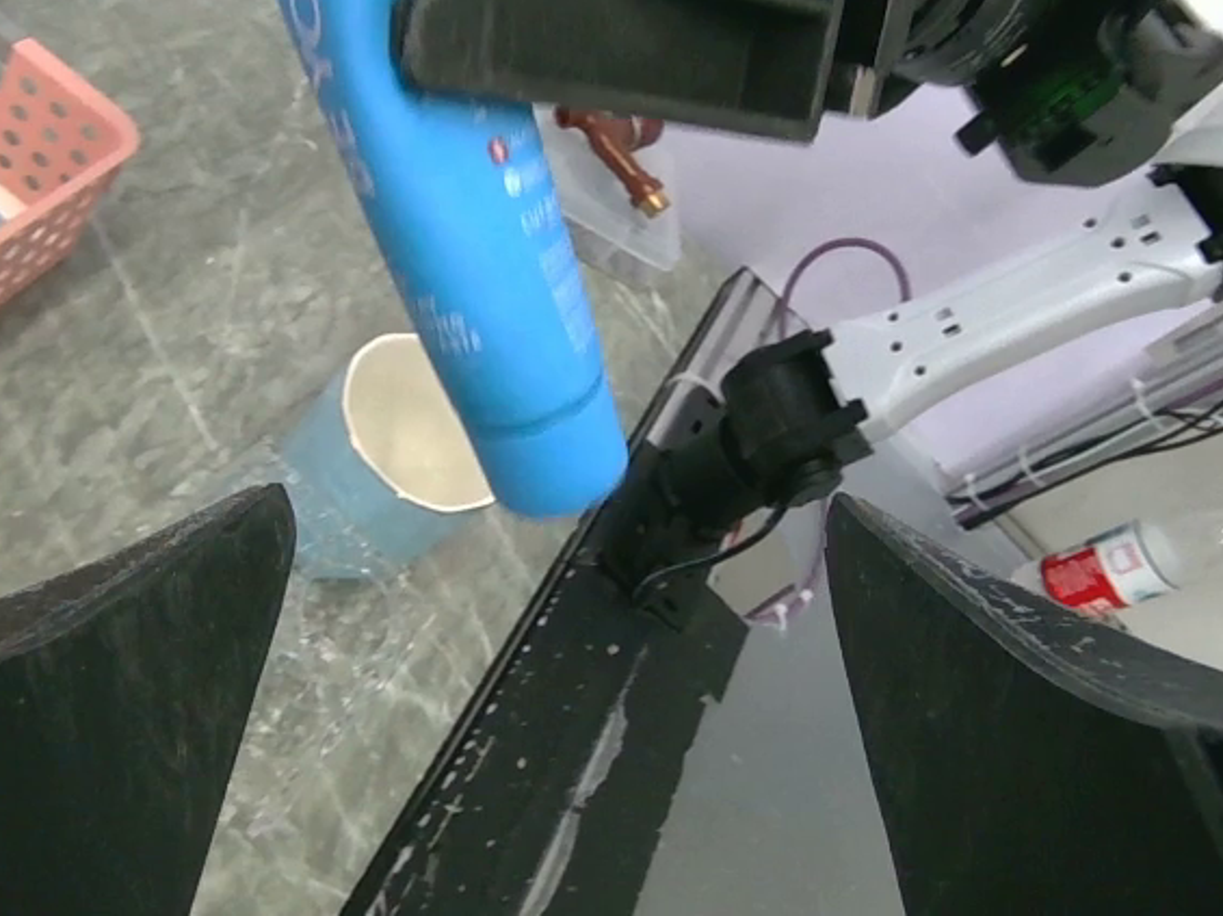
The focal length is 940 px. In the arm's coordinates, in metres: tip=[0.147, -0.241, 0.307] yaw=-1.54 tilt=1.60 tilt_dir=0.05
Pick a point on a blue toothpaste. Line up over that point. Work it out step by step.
Blue toothpaste: at (438, 152)
Where the gripper would land: (96, 891)
Gap right in the picture ≈ -0.039 m, after correcting for the viewing angle (in raw pixels, the point is right of the landing spot)
Gap up in the picture ≈ 0.038 m
Picture right, in the arm's axes = (cos(yaw), sin(yaw)) = (cos(-1.54), sin(-1.54)) = (0.031, -1.000)
Picture up, in the arm's axes = (-sin(yaw), cos(yaw)) = (1.000, 0.031)
Move = gap right · picture right + gap up · picture up = -0.039 · (0.031, -1.000) + 0.038 · (1.000, 0.031) = (0.037, 0.040) m
Goal = tip + move = (0.147, -0.241) + (0.037, 0.040) = (0.184, -0.201) m
Distance to move = √(0.037² + 0.040²) = 0.054 m
Already lined up (within 0.02 m)? 0.054 ≥ 0.02, so no
